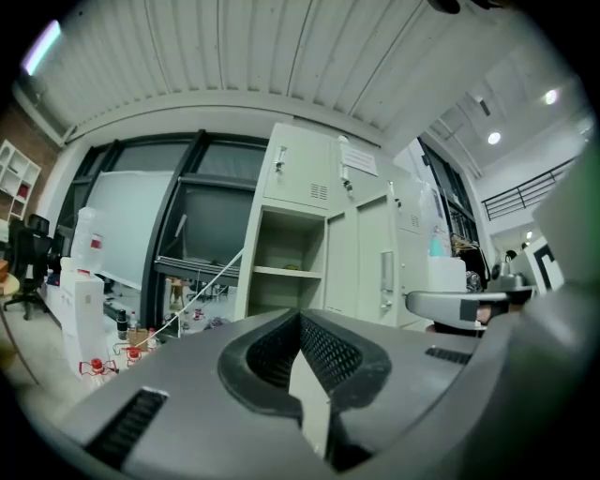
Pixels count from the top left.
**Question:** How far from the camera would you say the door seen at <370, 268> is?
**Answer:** 33.3 cm

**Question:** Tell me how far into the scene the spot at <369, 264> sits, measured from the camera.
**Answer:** 33.8 cm

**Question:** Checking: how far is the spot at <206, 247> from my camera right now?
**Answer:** 121.3 cm

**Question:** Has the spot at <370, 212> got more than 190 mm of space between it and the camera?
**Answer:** yes

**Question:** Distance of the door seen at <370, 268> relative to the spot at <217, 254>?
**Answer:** 132.1 cm

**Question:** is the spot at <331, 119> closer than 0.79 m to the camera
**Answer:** no

